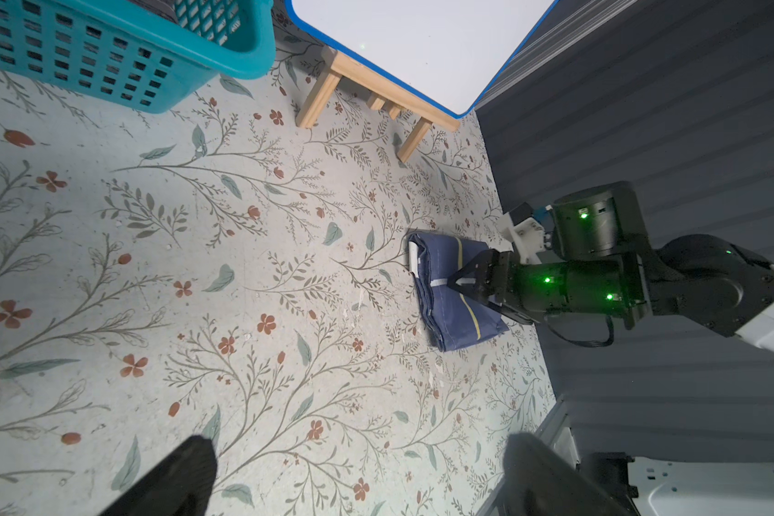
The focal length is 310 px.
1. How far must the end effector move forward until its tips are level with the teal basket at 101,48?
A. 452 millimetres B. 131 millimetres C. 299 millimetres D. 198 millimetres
B. 131 millimetres
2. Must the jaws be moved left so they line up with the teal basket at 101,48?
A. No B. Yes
B. Yes
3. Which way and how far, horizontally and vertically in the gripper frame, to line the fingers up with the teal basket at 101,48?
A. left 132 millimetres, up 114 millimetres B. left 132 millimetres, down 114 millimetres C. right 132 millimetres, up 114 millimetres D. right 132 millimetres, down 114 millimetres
A. left 132 millimetres, up 114 millimetres
